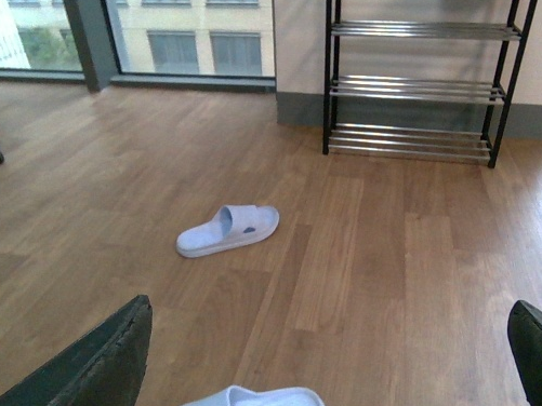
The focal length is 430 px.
Input: How far does the surface at (26,177) lie from the point of view of this shot in centimeters?
Output: The photo places the surface at (26,177) at a depth of 121.8 centimetres.
Input: Out of the surface at (453,363) and the surface at (24,273), which one is the farther away?
Output: When the surface at (453,363) and the surface at (24,273) are compared by camera distance, the farther is the surface at (24,273).
Input: Compared with the surface at (536,183), is the surface at (354,266) farther from the camera? (yes/no)
Output: No.
Input: Tell me how far into the scene the surface at (520,208) sits, measured from the camera. Give it in centimeters.
Output: In this image, the depth of the surface at (520,208) is roughly 99.8 centimetres.
Input: In three-dimensional space, how far apart are the surface at (26,177) and the surface at (520,208) in centimeters?
Output: The vector from the surface at (26,177) to the surface at (520,208) has a length of 129.3 centimetres.
Input: Not the pixel distance, the real one: how far is the surface at (536,183) from the surface at (453,363) in centimeters?
Output: The surface at (536,183) and the surface at (453,363) are 68.8 centimetres apart.
Input: I'd like to know the distance between the surface at (39,170) and the surface at (24,273). Give it in centimeters.
Output: Measured point to point, the surface at (39,170) and the surface at (24,273) are 47.8 centimetres apart.
Input: please estimate depth for the surface at (39,170)
Give it in centimeters.
Output: Looking through the camera, the surface at (39,170) is about 126.1 centimetres away.
